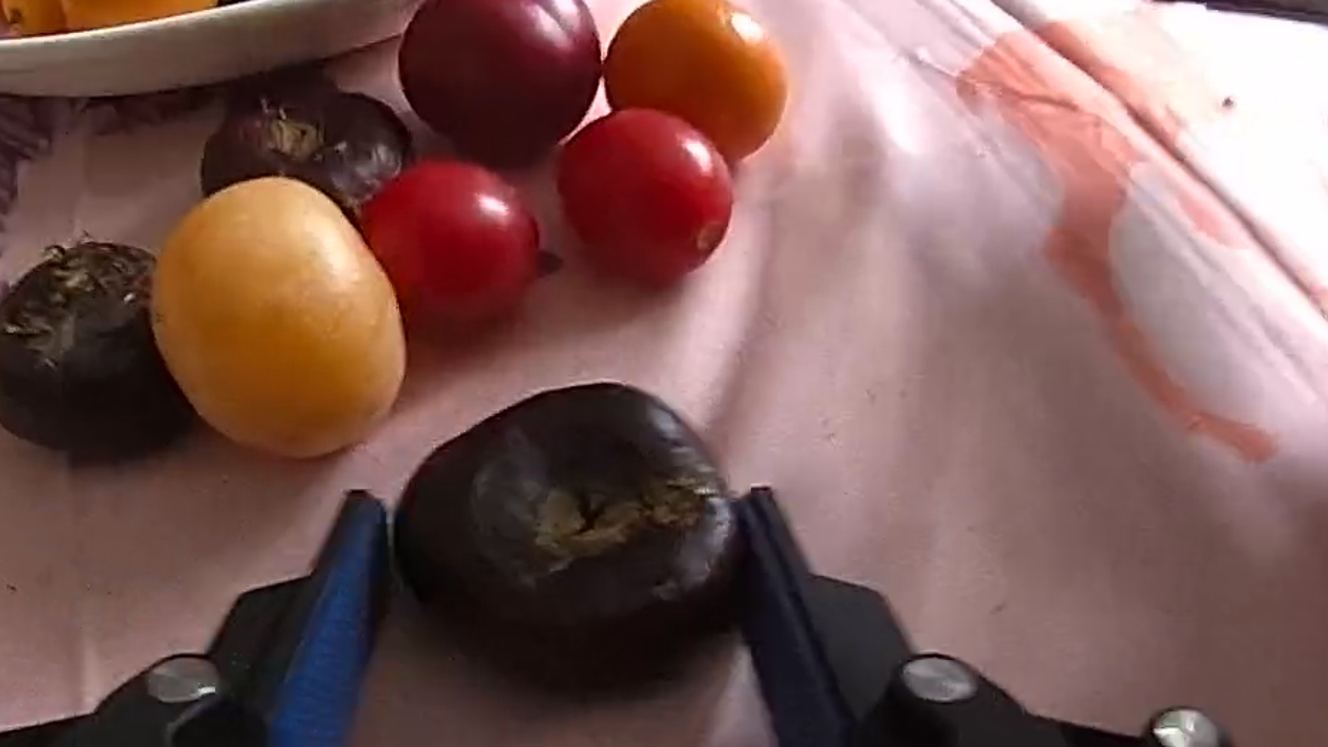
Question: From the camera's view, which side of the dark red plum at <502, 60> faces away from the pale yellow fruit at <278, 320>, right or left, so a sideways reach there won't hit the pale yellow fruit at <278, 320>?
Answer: Right

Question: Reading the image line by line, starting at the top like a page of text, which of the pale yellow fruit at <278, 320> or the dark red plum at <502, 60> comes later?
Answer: The pale yellow fruit

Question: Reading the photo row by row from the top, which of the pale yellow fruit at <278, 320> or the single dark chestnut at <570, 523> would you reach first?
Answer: The pale yellow fruit

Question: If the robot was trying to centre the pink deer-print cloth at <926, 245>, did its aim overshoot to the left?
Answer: Yes

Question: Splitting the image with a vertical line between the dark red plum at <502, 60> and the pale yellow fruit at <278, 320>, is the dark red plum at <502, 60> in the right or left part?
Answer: Right

